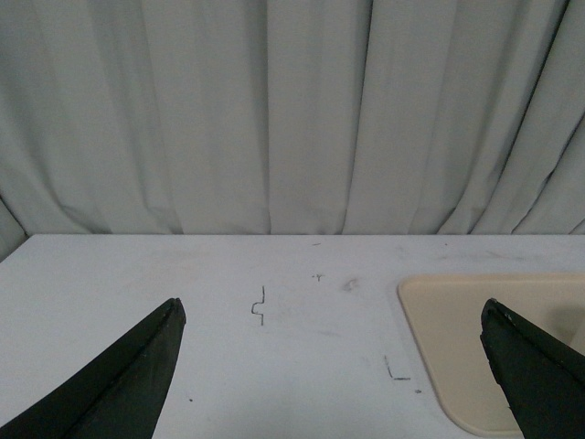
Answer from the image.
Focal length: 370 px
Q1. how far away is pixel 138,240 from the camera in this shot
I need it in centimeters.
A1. 60.3 cm

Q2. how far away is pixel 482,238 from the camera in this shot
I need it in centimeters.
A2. 61.5 cm

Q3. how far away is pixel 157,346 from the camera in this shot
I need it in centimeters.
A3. 8.3 cm

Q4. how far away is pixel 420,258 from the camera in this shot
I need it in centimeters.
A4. 56.3 cm

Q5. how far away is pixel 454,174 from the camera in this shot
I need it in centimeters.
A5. 55.2 cm

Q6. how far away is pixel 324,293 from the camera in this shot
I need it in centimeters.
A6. 49.2 cm

